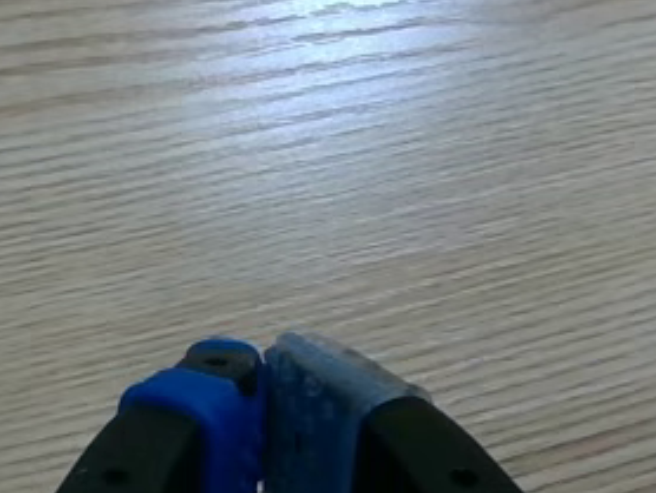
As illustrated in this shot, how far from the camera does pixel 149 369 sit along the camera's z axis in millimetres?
139

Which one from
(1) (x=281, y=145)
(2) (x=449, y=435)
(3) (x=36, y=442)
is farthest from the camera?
(1) (x=281, y=145)

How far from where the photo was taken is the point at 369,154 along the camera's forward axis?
15.7 cm

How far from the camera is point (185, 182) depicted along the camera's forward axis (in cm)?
14.7

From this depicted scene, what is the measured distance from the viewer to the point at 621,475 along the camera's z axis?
156 mm

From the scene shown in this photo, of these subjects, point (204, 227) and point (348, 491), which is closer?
point (348, 491)

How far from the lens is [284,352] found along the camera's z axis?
12.0cm

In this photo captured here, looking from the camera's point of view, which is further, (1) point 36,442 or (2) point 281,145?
(2) point 281,145

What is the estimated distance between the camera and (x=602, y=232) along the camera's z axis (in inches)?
6.51

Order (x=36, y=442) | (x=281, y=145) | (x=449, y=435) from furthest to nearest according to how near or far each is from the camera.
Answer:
(x=281, y=145)
(x=36, y=442)
(x=449, y=435)

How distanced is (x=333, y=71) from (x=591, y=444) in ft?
0.24

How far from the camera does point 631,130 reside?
172 millimetres

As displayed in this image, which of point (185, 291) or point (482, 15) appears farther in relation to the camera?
point (482, 15)

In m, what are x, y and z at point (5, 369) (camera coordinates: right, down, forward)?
(-0.048, 0.018, 0.133)

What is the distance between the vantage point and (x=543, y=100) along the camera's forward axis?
0.17 m

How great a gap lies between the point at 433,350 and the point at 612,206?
4.1 centimetres

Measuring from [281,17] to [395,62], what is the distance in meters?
0.02

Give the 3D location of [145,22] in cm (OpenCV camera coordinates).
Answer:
(-3.0, -3.6, 15.2)

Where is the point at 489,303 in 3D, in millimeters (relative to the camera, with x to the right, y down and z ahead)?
(26, 10, 157)

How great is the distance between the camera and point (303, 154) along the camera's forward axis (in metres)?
0.15

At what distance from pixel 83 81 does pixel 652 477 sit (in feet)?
0.37

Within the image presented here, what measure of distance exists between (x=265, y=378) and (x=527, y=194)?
64 mm

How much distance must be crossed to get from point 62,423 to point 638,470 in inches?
3.67
